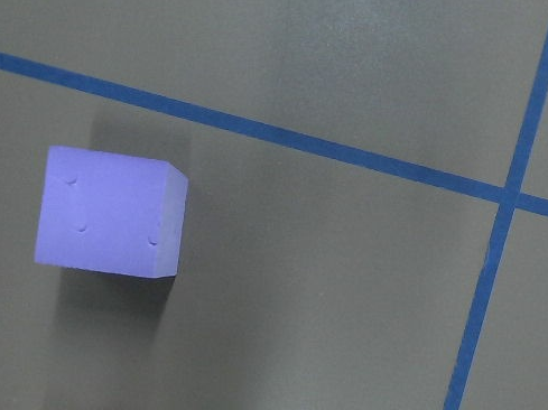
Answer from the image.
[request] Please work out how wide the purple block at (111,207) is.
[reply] 7.5 cm
